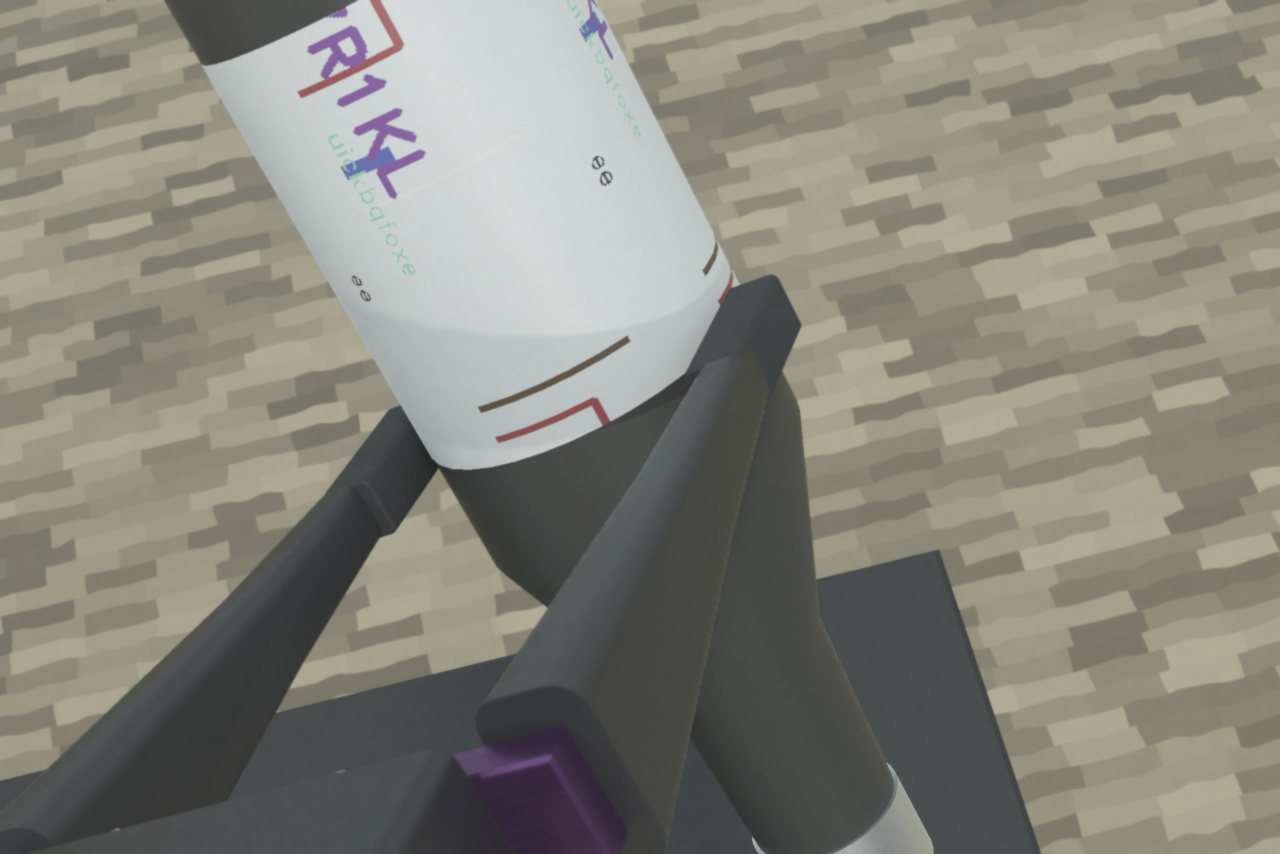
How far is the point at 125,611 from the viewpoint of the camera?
1.542 metres

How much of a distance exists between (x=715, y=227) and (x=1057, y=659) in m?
0.463

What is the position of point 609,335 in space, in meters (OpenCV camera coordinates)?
(-0.005, -0.014, 0.312)

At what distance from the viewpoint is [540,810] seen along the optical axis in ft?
0.719

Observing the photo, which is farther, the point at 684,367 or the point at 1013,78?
the point at 1013,78

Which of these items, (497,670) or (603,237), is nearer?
(603,237)

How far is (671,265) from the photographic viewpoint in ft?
1.043

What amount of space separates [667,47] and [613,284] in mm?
1487

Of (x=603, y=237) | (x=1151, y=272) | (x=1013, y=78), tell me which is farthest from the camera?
(x=1013, y=78)

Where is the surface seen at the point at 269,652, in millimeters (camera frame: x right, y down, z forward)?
(-55, 34, 300)

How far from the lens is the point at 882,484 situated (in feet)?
5.020

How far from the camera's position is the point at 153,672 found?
28.8cm

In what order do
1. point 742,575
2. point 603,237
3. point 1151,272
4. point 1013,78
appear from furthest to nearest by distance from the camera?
point 1013,78 > point 1151,272 > point 742,575 > point 603,237

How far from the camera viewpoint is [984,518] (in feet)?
4.945

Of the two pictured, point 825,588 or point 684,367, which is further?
point 825,588

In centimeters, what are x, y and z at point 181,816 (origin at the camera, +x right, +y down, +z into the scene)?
(-5.3, 4.5, 23.4)

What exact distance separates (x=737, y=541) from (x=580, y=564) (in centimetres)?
8.4

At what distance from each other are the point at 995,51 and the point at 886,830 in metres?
1.439

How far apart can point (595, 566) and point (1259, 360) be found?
4.569 feet

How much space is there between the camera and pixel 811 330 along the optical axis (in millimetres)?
1605

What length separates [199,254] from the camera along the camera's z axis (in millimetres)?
1705

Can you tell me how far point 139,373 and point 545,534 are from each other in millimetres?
1383

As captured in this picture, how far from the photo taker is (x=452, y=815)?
21.5 cm
